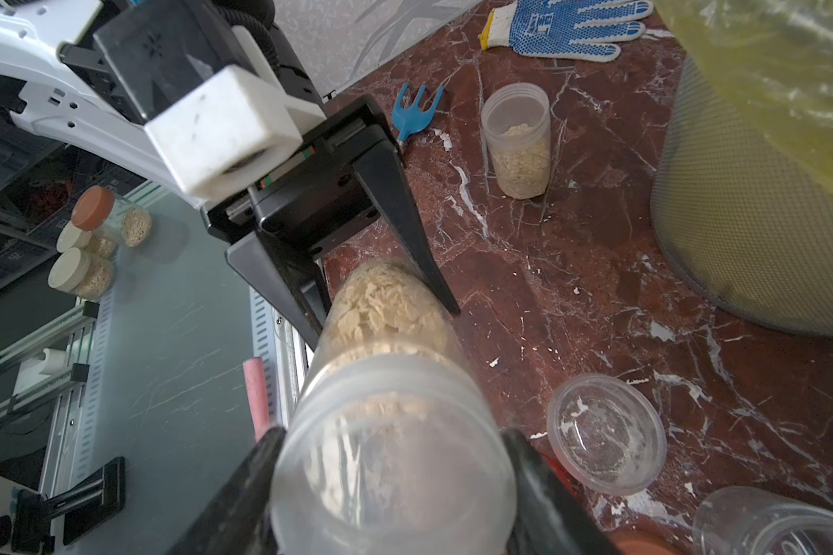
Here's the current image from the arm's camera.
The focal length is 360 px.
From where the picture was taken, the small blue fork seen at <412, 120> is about 54.9 centimeters away.
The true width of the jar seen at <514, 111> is 6.5 centimeters.
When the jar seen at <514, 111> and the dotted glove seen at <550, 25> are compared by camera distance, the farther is the dotted glove.
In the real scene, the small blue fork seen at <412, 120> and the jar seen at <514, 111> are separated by 20.9 centimeters, point to point.
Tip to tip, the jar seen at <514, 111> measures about 12.4 centimeters.
